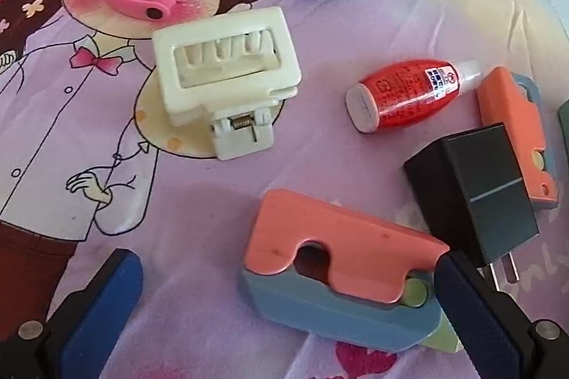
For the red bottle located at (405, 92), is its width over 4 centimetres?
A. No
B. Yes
A
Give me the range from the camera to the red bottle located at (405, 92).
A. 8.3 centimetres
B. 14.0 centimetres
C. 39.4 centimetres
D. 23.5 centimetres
B
